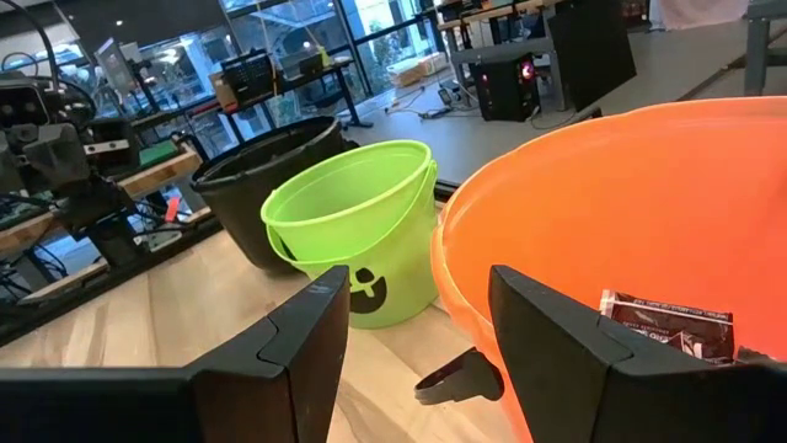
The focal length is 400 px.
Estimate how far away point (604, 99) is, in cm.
295.6
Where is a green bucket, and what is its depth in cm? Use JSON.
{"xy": [321, 225], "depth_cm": 27.3}
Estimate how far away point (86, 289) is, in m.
0.589
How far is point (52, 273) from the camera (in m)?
1.422
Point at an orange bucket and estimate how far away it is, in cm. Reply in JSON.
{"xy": [632, 204], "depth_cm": 22.5}
